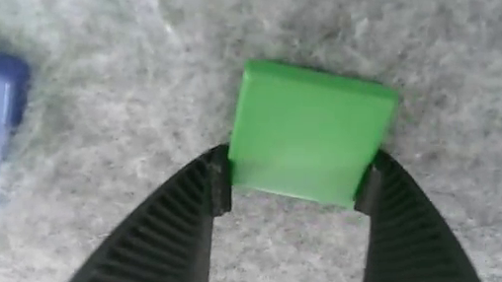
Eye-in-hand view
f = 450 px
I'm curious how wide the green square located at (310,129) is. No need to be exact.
4 cm
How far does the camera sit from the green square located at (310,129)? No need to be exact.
11 cm
